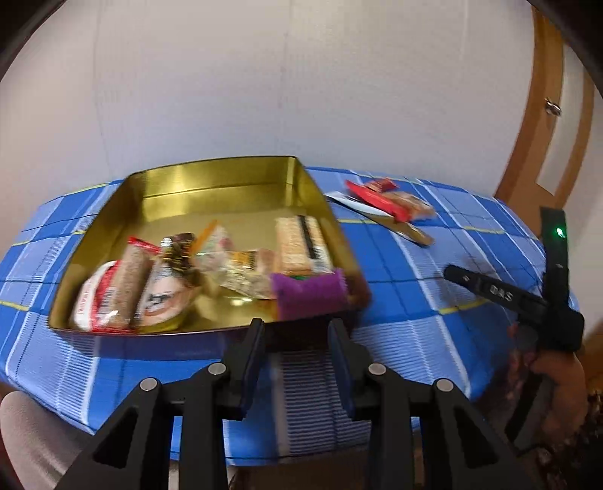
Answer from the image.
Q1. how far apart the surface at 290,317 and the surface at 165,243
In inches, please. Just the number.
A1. 5.8

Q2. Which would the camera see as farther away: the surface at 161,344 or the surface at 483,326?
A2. surface at 483,326

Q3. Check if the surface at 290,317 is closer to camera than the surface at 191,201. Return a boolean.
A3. True

